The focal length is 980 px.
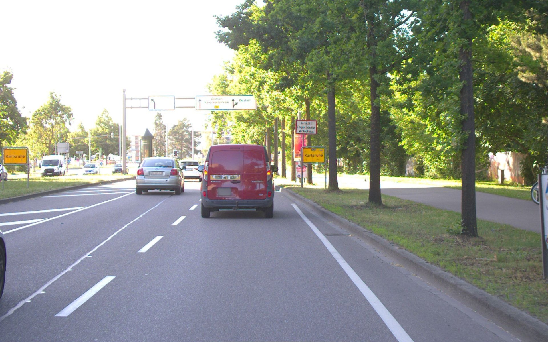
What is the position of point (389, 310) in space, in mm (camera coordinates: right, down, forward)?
(1151, 1391, 9582)

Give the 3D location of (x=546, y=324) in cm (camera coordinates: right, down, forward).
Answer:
(225, 128, 804)

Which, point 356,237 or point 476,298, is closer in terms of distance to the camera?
point 476,298

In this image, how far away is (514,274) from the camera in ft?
36.7

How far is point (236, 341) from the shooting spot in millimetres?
7989

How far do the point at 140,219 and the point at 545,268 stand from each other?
12.1m

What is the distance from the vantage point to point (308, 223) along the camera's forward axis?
2124 cm

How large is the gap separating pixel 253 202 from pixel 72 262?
9306mm

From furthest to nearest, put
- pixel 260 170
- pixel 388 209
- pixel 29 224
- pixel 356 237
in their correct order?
pixel 388 209 → pixel 260 170 → pixel 29 224 → pixel 356 237

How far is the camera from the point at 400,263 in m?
13.6

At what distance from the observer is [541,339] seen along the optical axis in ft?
25.3

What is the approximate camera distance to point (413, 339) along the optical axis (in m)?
8.10

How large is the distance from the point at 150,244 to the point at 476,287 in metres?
7.21

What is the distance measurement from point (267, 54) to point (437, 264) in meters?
31.2

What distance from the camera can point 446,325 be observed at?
8.74 m

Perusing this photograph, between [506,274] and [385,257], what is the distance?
11.6ft

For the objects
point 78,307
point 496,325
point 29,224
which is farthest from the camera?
point 29,224

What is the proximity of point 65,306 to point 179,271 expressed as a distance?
3.10 metres

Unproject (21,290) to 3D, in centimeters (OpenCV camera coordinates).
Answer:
(-273, 133, 1066)

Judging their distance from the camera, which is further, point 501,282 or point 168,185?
point 168,185

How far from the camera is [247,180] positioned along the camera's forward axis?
22.5m

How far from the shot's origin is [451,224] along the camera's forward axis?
1884 centimetres

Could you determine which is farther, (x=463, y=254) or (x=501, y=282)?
(x=463, y=254)
